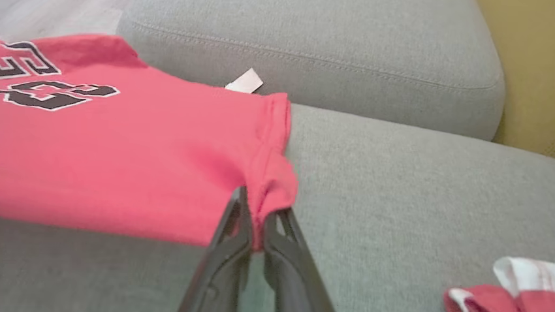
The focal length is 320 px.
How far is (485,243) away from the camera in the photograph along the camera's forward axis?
215 millimetres

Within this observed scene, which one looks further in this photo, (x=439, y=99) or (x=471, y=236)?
(x=439, y=99)

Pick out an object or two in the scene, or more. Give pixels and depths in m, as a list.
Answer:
- garment (63, 145): 0.165 m

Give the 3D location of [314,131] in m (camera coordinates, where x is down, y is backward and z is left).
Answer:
(-0.020, -0.275, -0.031)

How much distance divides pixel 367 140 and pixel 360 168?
0.04m

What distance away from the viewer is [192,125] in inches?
7.64

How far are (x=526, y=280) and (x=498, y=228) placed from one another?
0.09 metres

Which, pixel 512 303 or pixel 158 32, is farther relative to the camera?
pixel 158 32

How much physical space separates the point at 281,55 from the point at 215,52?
87 millimetres

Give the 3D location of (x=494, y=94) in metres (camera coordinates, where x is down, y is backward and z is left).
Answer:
(-0.078, -0.429, -0.277)

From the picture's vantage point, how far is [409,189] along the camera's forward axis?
239mm

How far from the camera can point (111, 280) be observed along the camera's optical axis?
0.522 ft

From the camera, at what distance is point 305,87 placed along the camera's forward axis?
42.0 cm

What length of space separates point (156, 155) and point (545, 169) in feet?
1.08

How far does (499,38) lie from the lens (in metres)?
0.52

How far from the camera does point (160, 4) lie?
1.427 feet

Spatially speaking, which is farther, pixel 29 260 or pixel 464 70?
pixel 464 70

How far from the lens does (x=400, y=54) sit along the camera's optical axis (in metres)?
0.41
